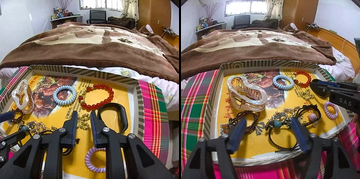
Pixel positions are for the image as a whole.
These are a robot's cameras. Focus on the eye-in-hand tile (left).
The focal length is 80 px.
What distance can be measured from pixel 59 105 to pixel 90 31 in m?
0.747

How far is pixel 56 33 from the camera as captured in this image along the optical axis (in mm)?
641

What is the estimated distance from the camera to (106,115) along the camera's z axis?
0.513 feet

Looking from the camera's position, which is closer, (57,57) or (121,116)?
(121,116)

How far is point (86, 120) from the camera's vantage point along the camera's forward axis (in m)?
0.150

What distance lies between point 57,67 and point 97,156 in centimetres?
22.8

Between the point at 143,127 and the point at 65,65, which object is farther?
the point at 65,65

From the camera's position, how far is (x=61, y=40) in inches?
21.25

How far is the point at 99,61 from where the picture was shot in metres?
0.354

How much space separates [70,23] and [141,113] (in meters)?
1.609

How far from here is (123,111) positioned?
0.143 m

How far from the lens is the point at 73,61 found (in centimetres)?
35.0

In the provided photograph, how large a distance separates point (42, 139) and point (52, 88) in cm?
15.9

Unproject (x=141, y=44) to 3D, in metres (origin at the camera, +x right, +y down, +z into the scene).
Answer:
(0.517, -0.438, 0.623)

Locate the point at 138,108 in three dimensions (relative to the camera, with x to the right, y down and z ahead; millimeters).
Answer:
(99, 36, 145)

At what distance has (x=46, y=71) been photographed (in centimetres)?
23.4

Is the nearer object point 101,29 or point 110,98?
point 110,98

